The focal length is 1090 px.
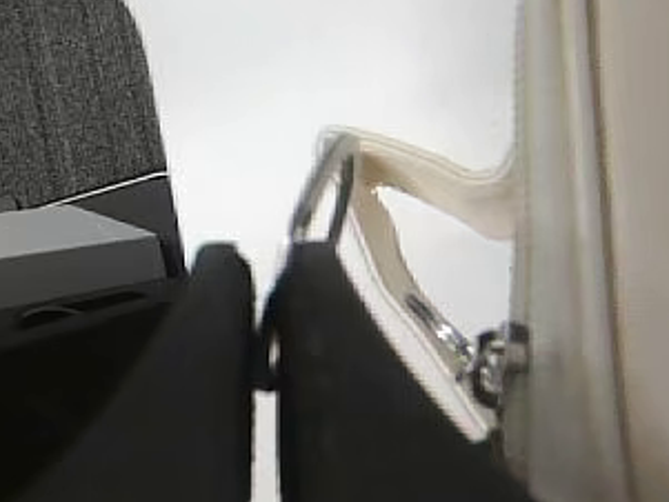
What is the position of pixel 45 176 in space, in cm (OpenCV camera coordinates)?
(-34.1, -8.7, 127.4)

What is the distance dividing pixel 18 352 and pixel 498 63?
45.5 cm

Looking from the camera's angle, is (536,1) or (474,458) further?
(536,1)

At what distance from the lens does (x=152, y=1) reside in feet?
1.00

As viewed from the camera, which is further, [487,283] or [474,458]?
[487,283]

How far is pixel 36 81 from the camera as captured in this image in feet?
4.23

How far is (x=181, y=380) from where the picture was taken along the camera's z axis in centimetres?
9.0

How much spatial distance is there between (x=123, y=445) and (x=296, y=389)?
1.6 cm

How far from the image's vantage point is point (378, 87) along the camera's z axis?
0.922 feet

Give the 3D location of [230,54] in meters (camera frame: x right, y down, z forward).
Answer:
(-0.029, -0.054, 0.294)

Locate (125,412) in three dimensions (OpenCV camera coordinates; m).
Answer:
(-0.016, 0.012, 0.086)

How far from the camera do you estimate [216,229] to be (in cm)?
29.4

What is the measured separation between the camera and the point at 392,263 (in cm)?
27.6

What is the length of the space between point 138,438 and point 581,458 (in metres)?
0.08

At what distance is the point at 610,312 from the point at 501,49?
0.467ft

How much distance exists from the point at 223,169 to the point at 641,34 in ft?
0.54

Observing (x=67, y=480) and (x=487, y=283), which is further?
(x=487, y=283)

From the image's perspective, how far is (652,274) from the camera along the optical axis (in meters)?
0.14

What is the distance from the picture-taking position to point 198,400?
0.285 ft

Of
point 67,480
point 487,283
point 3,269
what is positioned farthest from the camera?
point 3,269

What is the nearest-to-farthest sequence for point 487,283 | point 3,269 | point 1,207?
point 487,283, point 3,269, point 1,207

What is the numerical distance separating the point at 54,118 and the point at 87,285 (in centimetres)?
46.6

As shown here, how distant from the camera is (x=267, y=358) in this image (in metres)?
0.11
